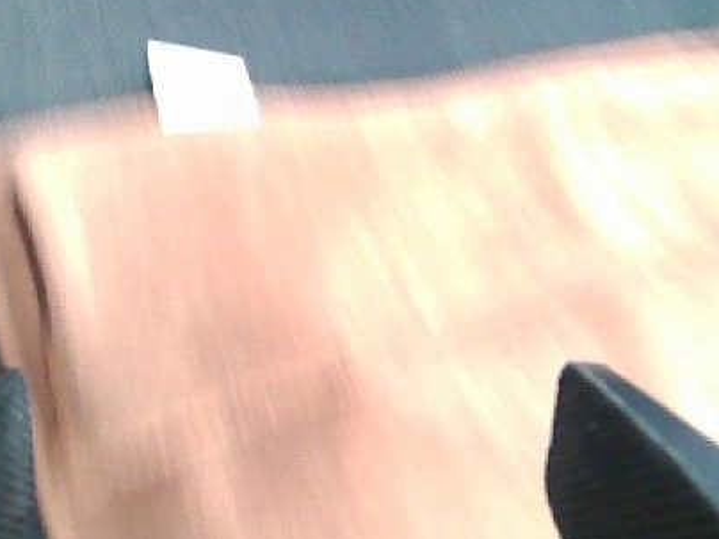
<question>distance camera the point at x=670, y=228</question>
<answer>Roughly 11.2 inches from the viewpoint.</answer>
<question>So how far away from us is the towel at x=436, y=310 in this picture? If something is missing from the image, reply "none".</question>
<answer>It's about 8.9 inches away.</answer>
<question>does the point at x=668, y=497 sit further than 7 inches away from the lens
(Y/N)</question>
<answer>N</answer>
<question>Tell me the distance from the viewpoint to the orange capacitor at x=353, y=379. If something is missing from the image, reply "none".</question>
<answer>none</answer>
